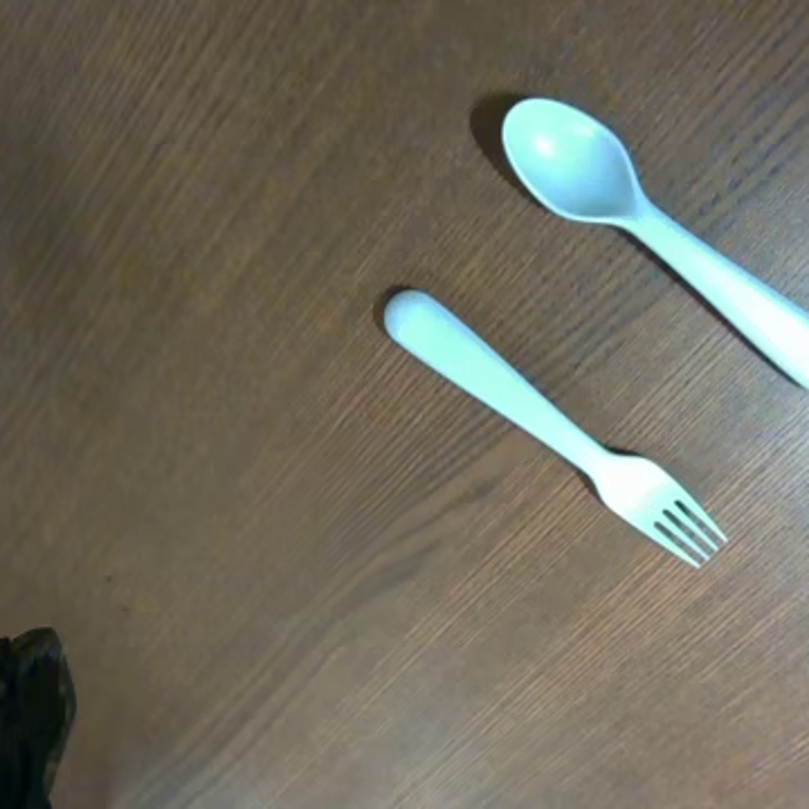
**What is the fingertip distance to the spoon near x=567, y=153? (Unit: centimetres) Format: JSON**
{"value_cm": 21.2}

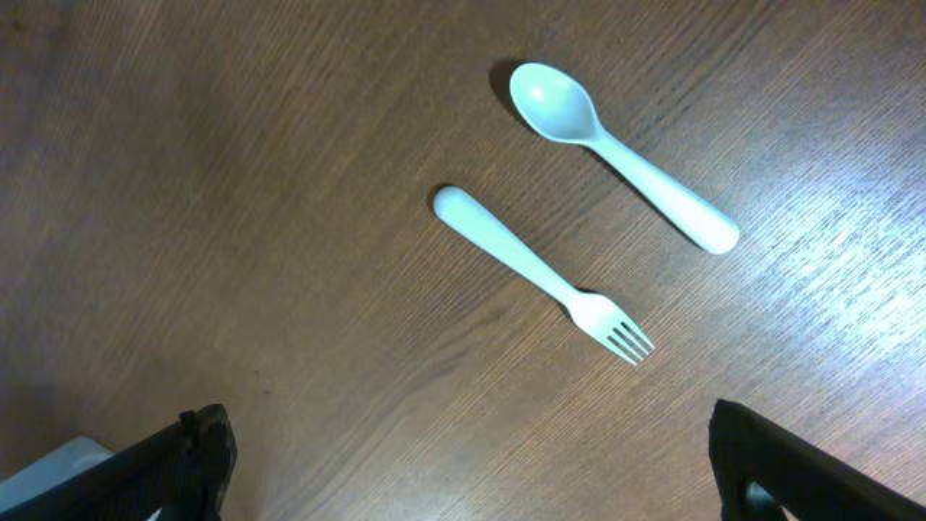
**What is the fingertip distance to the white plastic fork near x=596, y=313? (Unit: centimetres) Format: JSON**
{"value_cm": 21.5}

